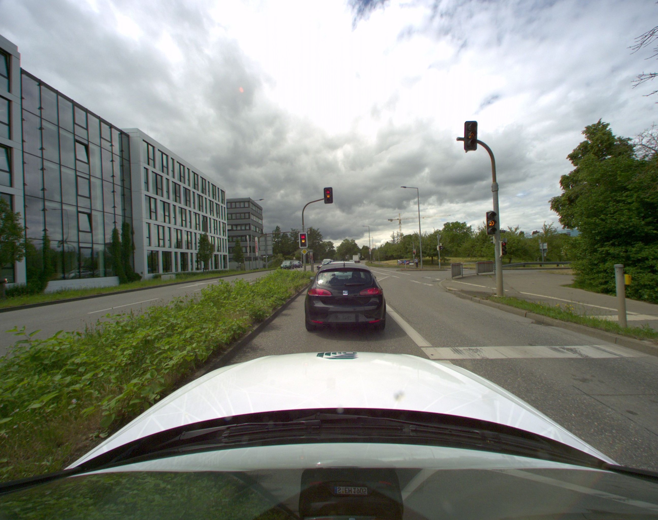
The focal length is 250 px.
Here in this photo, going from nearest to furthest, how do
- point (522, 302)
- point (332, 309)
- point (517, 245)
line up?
point (332, 309)
point (522, 302)
point (517, 245)

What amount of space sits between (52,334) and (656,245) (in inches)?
677

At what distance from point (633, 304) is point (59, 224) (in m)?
43.9

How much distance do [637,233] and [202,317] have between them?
14247 mm

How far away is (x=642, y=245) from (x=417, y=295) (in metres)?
7.66

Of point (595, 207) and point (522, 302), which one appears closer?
point (522, 302)

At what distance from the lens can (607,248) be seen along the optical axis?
9345mm

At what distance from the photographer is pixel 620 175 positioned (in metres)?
8.98

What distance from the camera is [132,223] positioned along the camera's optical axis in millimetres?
30597

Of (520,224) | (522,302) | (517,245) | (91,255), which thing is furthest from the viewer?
(520,224)

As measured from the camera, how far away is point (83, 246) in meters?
24.8

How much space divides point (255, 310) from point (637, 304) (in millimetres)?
11506

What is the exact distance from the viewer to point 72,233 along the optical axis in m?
26.7

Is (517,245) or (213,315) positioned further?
(517,245)

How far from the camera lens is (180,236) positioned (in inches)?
1521

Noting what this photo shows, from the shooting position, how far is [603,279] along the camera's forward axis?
32.5 ft

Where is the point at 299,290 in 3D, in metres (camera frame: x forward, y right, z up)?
(11.38, -1.57, -1.46)

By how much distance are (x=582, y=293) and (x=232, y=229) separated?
75.7m

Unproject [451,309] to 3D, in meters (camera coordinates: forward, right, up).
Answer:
(7.34, 3.51, -1.49)

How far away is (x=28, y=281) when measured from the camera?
1913 centimetres

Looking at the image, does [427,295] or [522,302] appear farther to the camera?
[427,295]

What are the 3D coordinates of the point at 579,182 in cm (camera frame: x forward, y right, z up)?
(1237, 1234, 377)

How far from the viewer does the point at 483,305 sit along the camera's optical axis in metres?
7.79
